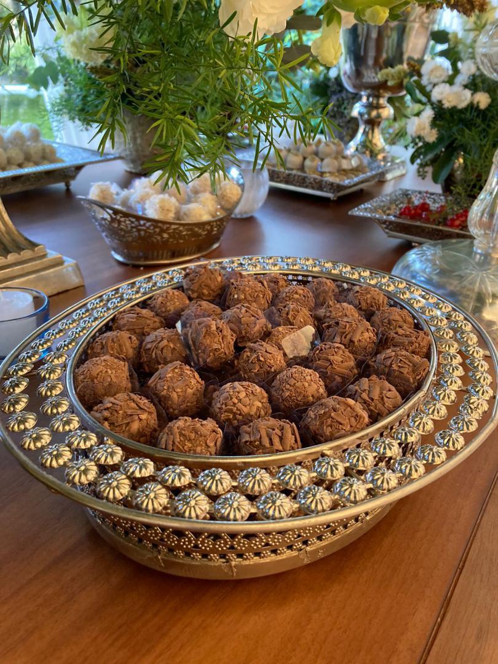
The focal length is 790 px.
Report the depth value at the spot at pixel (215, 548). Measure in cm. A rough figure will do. 35 cm
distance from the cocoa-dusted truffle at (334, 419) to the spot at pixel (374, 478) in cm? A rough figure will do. 4 cm
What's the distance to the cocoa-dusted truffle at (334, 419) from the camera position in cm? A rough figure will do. 36 cm
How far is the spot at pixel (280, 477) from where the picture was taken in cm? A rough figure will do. 34 cm
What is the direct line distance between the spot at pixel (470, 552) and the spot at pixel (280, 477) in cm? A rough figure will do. 12 cm
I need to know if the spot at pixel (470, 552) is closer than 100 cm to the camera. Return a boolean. true
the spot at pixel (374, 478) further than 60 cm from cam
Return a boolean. false
